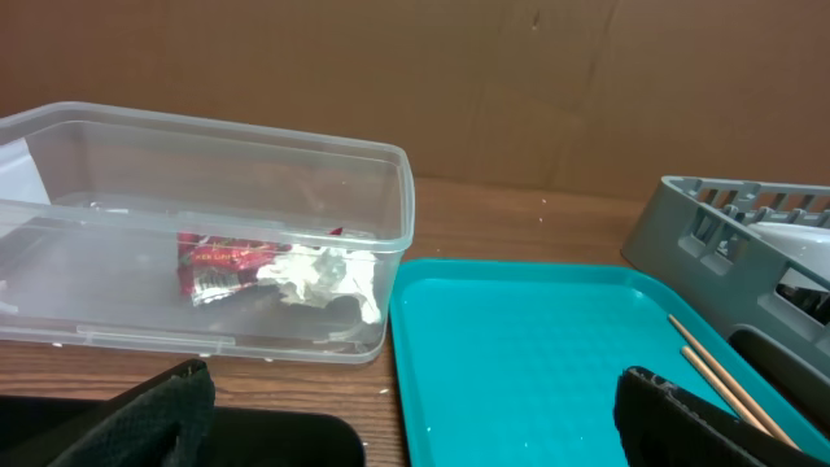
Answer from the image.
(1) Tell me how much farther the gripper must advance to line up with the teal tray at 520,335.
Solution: Approximately 8.5 in.
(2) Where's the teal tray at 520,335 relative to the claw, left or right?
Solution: The teal tray at 520,335? right.
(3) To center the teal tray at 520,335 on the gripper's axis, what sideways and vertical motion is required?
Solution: Go 3.5 in right and 6.5 in down.
